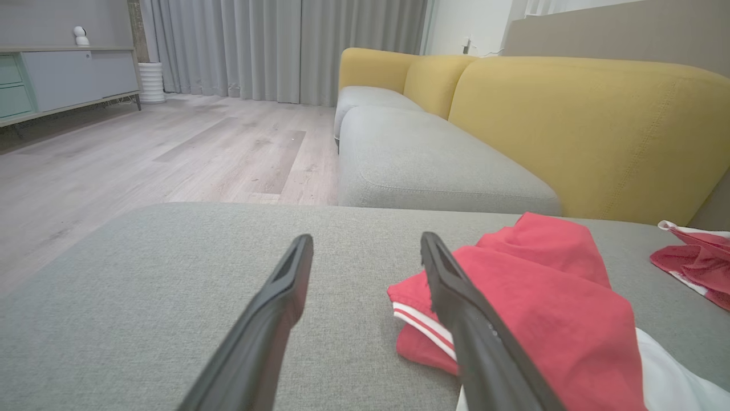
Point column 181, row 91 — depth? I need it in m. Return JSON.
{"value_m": 3.31}

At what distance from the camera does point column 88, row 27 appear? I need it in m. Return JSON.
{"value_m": 2.11}

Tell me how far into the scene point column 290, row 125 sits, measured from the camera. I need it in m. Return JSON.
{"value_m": 2.44}

